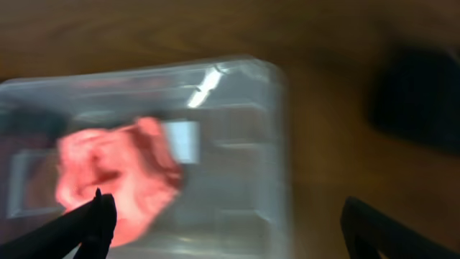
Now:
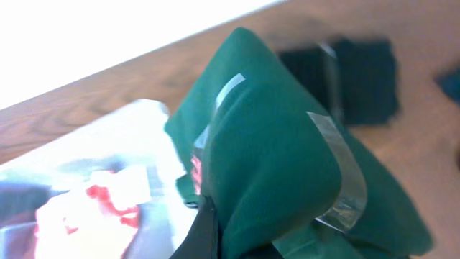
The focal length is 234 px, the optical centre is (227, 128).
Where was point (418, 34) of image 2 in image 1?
out of view
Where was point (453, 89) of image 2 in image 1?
out of view
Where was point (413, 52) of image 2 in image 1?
out of view
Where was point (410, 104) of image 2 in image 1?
out of view
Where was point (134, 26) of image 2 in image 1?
out of view
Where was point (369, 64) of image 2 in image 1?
out of view
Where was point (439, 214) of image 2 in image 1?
out of view
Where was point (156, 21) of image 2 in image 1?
out of view
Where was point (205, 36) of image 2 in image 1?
out of view
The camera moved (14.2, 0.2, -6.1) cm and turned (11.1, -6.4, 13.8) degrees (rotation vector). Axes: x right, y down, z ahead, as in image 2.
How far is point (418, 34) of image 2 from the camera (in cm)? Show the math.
In image 1: out of view, so can't triangulate
Depth by eye ≈ 36.8 cm
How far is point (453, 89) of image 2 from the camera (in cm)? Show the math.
In image 1: out of view, so can't triangulate
Depth by eye ≈ 32.9 cm
